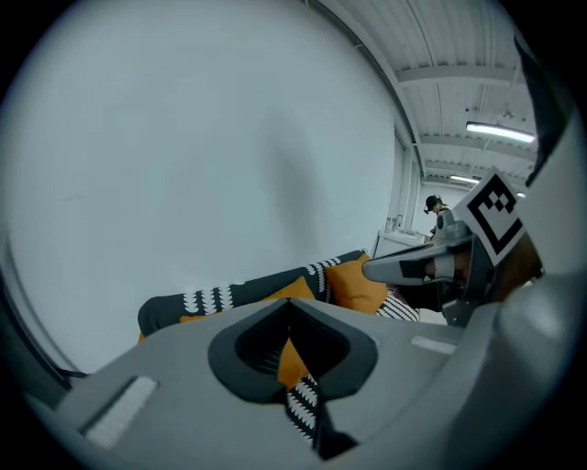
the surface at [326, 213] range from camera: 0.799 meters.
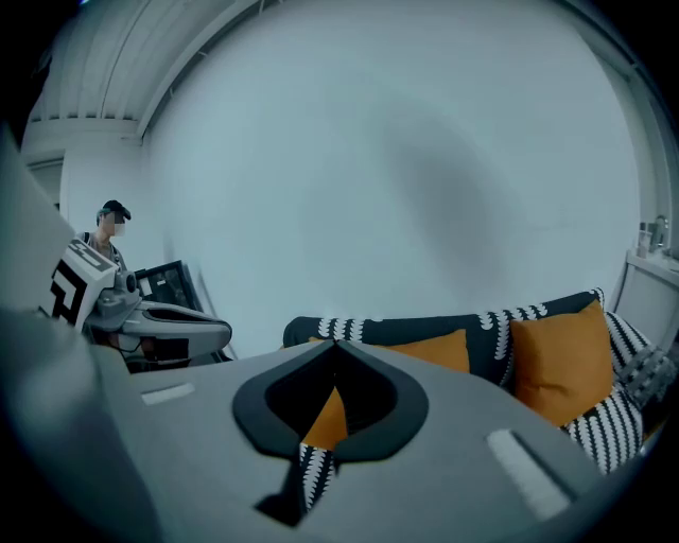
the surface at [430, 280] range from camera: 0.484 meters.
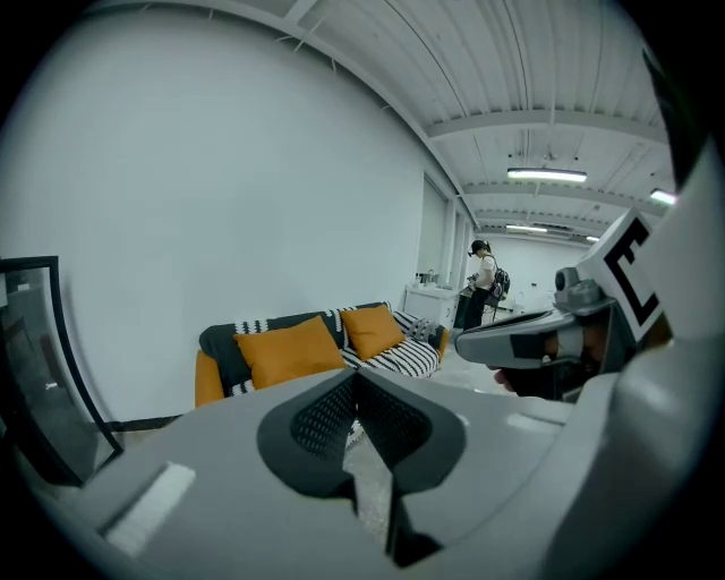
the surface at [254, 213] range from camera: 0.800 meters.
